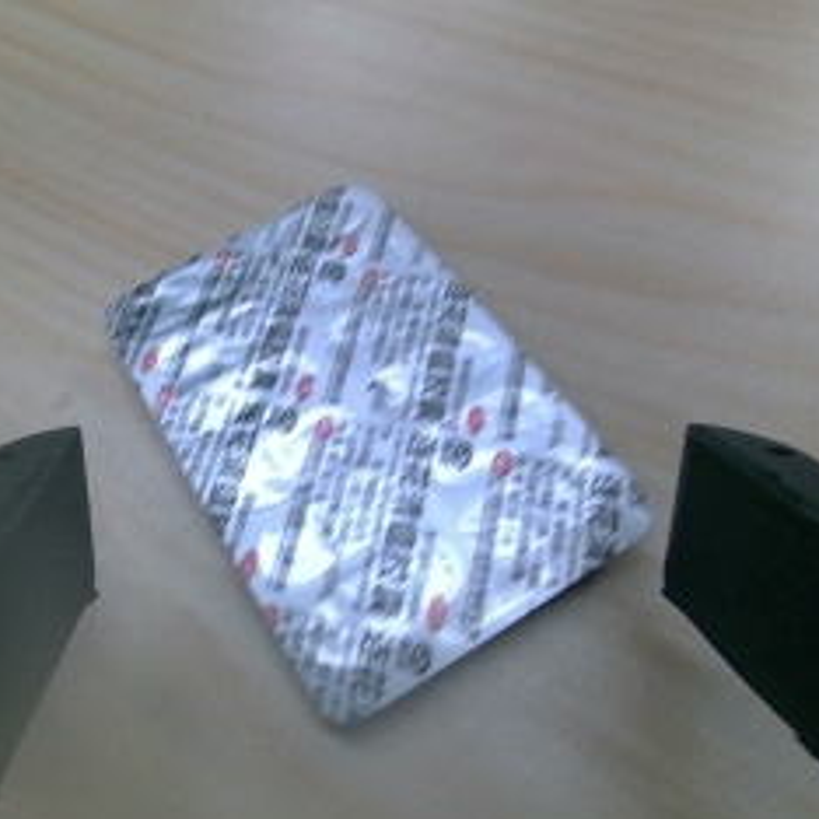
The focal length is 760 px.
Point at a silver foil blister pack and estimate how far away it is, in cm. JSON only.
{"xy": [372, 442], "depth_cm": 12.2}
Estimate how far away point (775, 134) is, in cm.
15.9
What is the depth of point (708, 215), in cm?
15.0
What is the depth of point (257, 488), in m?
0.121
